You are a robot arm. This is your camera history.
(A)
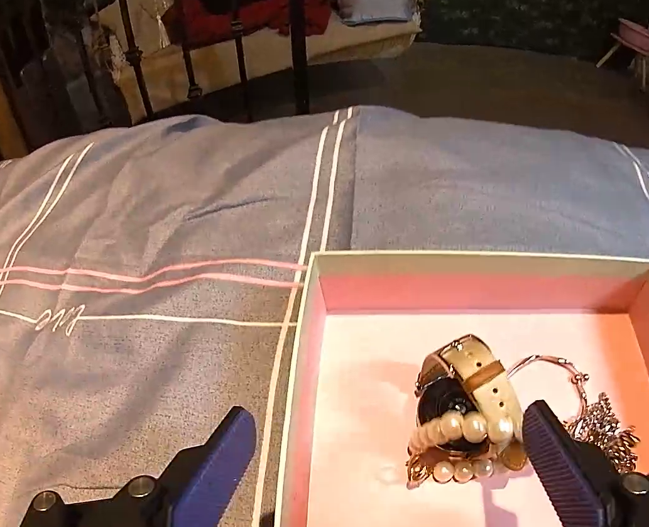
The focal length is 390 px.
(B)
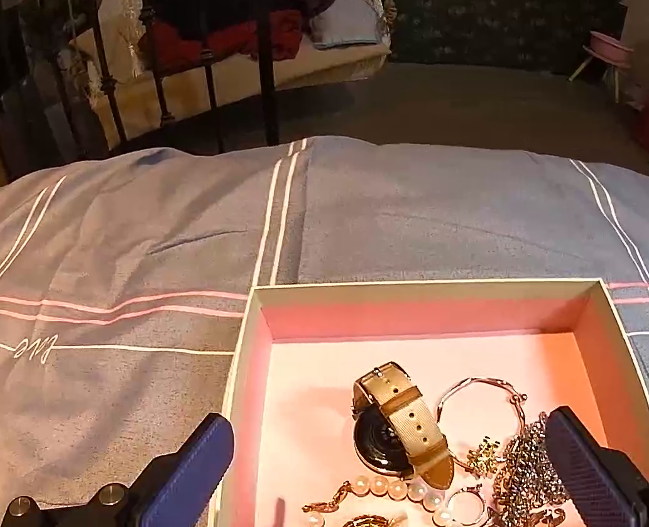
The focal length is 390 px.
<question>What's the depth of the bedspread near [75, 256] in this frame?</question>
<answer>0.309 m</answer>
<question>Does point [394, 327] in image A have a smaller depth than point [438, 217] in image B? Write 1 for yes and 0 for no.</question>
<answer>1</answer>
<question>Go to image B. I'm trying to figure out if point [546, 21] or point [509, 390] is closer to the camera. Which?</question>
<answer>point [509, 390]</answer>
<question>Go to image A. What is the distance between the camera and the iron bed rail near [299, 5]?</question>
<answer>0.658 m</answer>
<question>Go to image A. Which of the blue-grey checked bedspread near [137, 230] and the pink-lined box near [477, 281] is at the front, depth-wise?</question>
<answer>the pink-lined box</answer>
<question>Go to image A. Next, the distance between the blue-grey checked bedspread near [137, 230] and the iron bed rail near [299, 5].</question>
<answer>0.619 m</answer>
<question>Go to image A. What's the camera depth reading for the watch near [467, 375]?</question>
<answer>0.128 m</answer>
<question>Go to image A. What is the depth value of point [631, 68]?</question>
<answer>1.899 m</answer>
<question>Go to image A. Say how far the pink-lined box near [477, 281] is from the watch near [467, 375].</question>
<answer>0.075 m</answer>
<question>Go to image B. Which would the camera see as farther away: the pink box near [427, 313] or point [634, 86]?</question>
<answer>point [634, 86]</answer>
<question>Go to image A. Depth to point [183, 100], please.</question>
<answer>1.148 m</answer>
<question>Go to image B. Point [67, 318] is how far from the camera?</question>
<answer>0.262 m</answer>
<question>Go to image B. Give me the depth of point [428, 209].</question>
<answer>0.304 m</answer>
